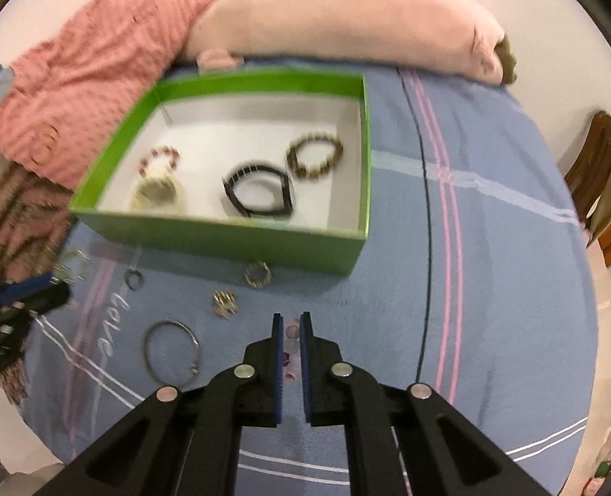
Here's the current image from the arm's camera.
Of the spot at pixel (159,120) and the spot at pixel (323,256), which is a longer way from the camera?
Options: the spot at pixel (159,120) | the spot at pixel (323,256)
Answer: the spot at pixel (159,120)
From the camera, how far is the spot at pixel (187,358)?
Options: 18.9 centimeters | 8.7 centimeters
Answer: 18.9 centimeters
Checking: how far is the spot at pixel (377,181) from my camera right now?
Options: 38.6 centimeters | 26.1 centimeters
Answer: 26.1 centimeters
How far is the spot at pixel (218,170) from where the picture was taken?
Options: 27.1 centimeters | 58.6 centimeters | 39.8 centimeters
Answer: 27.1 centimeters
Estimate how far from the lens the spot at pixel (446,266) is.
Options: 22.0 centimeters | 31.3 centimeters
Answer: 22.0 centimeters
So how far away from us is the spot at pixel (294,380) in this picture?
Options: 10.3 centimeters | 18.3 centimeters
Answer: 18.3 centimeters
